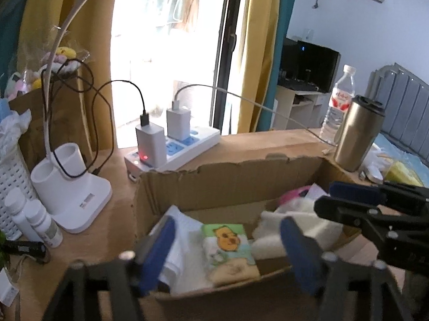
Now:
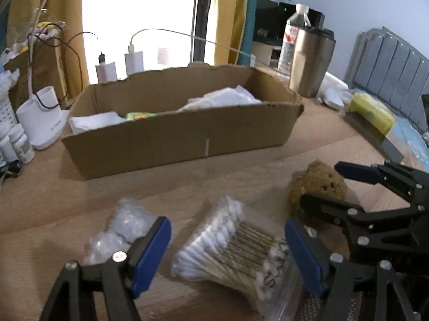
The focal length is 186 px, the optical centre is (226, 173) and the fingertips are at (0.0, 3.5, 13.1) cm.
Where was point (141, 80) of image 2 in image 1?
[212, 172]
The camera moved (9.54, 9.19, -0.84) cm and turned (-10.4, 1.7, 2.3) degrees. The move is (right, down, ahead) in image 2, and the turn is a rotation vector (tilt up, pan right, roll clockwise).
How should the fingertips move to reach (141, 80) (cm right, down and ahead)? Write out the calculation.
Match in image 1: (212, 172)
Lens distortion: too large to triangulate
Depth by eye ≈ 21.3 cm
Right of the camera ≈ -11.7 cm
Down from the camera ≈ -12.8 cm
Offset = (right, down, depth) - fingertips = (-11.7, -12.8, 21.3) - (0.0, 3.5, 13.1) = (-11.7, -16.3, 8.2) cm
If I closed now, would that point be between the fingertips? no
